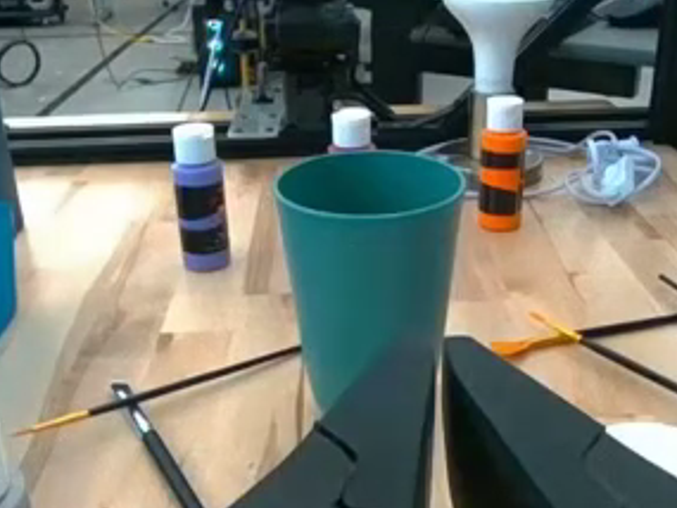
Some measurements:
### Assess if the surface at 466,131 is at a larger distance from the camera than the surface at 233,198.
Yes

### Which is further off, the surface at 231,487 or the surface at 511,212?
The surface at 511,212

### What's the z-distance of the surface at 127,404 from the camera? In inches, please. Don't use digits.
Sixteen inches

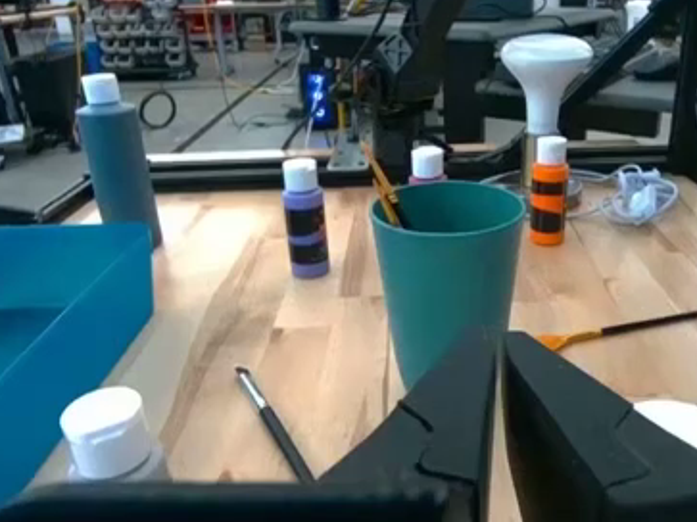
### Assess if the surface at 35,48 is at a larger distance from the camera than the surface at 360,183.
Yes

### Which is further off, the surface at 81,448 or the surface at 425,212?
The surface at 425,212

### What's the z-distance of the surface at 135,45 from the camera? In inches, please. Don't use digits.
One hundred seventy-four inches

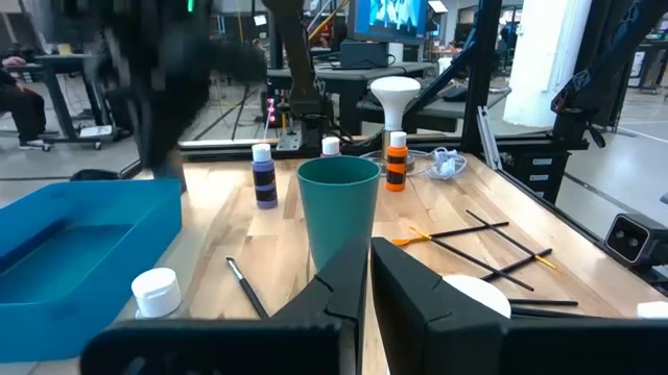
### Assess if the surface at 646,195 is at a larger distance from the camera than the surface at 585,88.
Yes

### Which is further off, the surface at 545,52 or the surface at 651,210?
The surface at 545,52

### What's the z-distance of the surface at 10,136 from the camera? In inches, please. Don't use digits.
One hundred forty-four inches

